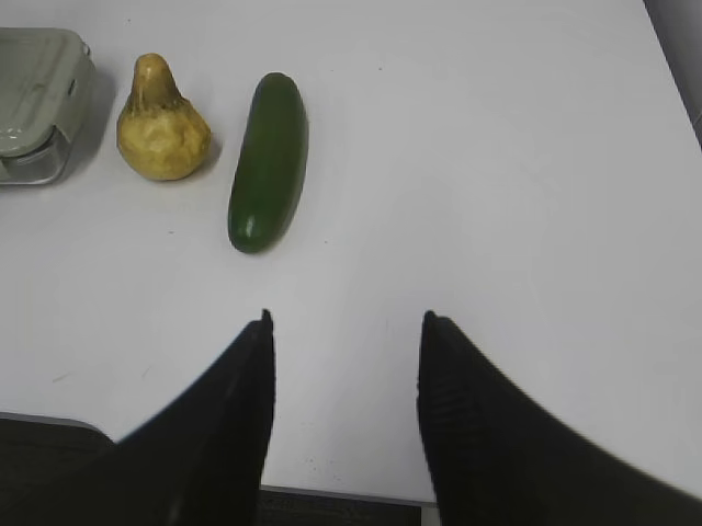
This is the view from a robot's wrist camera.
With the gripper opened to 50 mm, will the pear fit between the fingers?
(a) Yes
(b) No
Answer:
(b) No
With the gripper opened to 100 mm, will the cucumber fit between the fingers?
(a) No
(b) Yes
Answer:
(b) Yes
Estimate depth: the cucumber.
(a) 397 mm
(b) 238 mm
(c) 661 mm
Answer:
(a) 397 mm
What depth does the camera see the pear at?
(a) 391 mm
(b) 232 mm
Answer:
(a) 391 mm
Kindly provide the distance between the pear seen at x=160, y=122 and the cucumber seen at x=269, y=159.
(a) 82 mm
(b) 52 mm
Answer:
(a) 82 mm
